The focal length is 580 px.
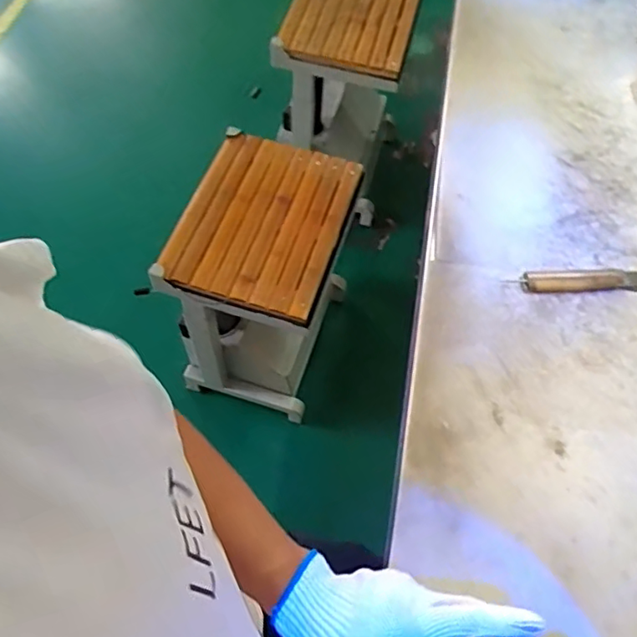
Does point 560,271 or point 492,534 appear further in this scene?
point 560,271

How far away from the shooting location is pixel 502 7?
35.90 inches

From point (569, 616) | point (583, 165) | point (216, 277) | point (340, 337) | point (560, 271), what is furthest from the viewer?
point (340, 337)

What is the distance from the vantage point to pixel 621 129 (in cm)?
83.7

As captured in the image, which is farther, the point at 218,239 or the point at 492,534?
the point at 218,239

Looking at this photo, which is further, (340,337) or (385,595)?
(340,337)

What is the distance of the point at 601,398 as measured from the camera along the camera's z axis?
2.051ft

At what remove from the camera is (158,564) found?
0.996ft

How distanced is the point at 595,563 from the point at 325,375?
0.950 m

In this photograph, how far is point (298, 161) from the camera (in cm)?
109.7

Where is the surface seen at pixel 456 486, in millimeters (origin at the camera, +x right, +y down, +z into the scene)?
(137, 166, 578)

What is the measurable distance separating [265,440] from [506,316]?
85.5cm

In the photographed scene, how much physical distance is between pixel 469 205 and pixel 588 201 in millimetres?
161

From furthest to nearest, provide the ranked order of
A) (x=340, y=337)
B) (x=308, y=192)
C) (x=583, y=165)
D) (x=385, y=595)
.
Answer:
(x=340, y=337)
(x=308, y=192)
(x=583, y=165)
(x=385, y=595)

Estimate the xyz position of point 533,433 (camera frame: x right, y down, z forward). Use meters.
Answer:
(0.222, 0.119, 0.604)

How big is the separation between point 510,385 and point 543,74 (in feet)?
1.694

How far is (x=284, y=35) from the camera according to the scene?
1.268 m

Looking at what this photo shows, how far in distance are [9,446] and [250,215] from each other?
837mm

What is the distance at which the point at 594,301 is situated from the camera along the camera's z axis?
68.5 centimetres

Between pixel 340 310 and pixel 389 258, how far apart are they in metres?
0.202

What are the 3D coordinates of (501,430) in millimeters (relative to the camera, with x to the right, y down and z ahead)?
(190, 115, 604)

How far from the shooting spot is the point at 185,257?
3.313ft

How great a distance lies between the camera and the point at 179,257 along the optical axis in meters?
1.013
